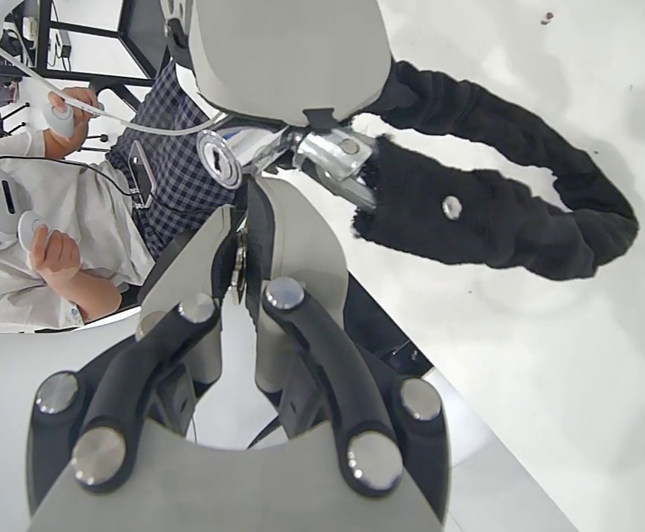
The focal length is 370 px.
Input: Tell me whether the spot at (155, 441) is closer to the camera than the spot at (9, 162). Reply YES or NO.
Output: YES
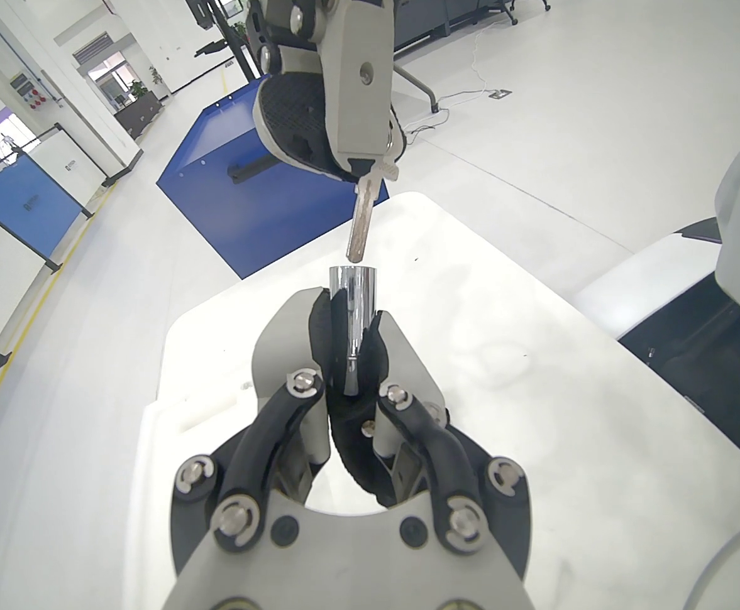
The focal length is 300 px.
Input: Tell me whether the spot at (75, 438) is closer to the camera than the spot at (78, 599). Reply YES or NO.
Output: NO
